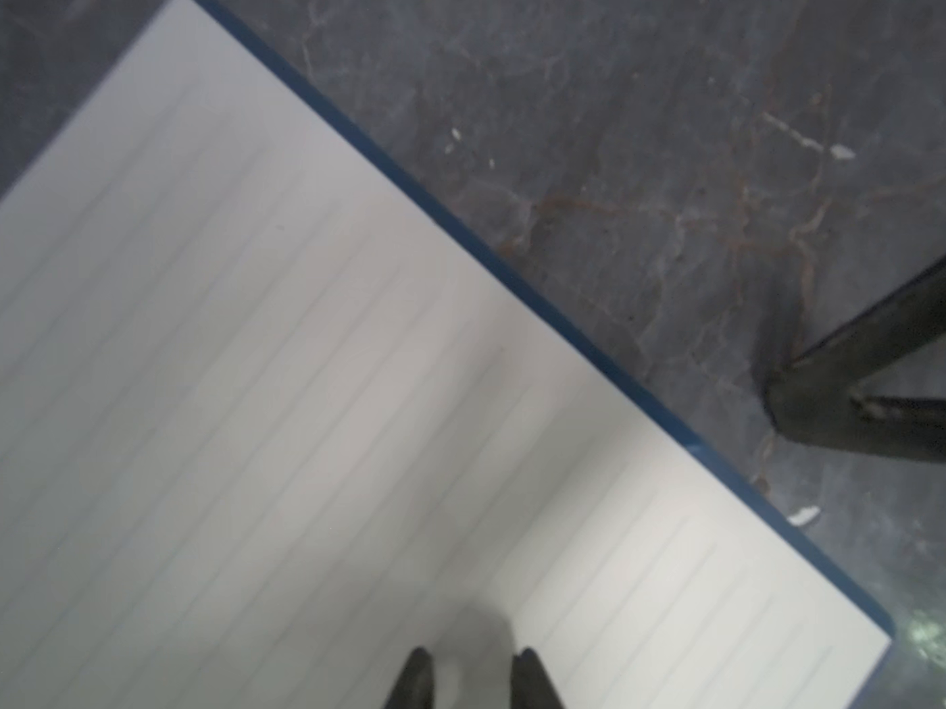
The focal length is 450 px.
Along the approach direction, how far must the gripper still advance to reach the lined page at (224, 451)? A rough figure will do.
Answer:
Still 2 cm.
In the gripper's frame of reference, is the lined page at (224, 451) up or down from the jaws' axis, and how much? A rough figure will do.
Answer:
Move 4 cm up.
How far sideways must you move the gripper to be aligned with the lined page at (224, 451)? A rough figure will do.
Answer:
Around 5 cm left.
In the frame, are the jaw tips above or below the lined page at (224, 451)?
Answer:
The jaw tips appear below the lined page at (224, 451) in the frame.
